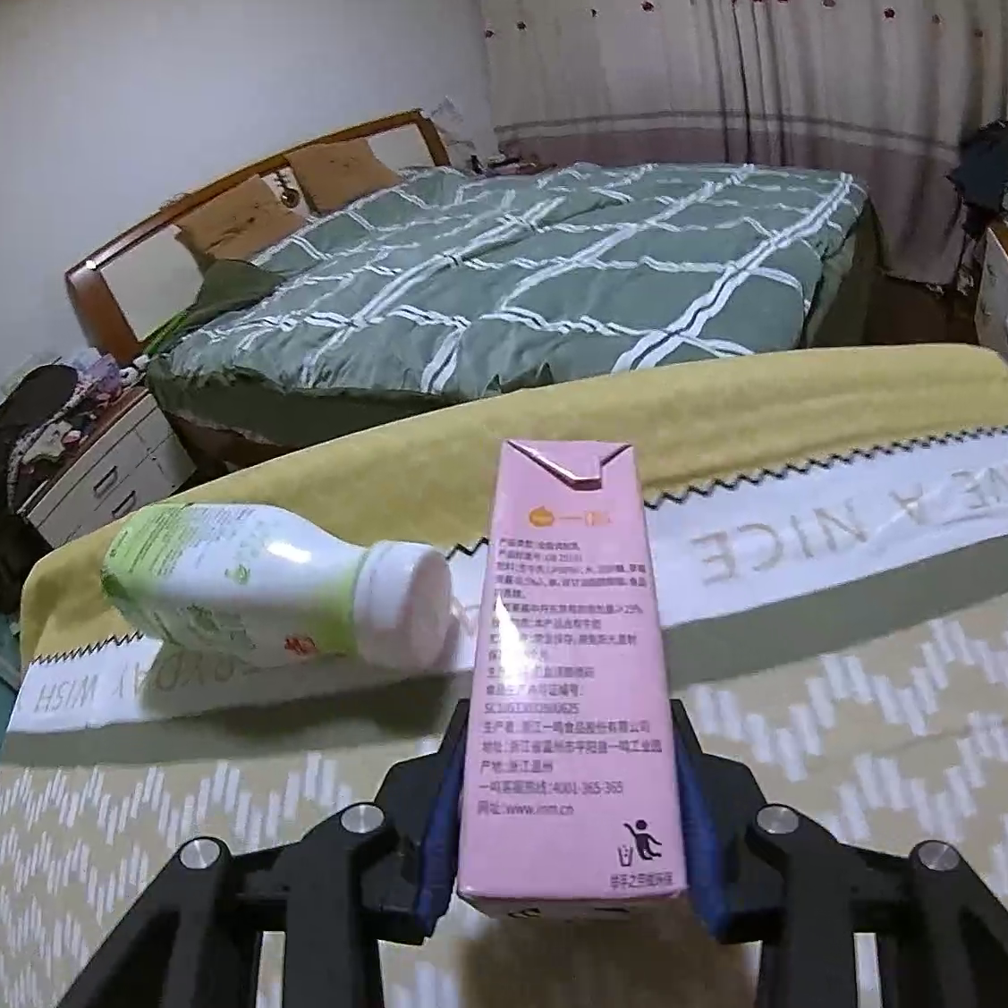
Camera-to-pink drink carton near (x=564, y=676) range? (in cm)
=> 11 cm.
open gripper how much for the pink drink carton near (x=564, y=676)? (in cm)
=> 4 cm.
How much distance separates the camera from the patterned tablecloth near (x=931, y=757)? (in cm)
=> 13 cm.
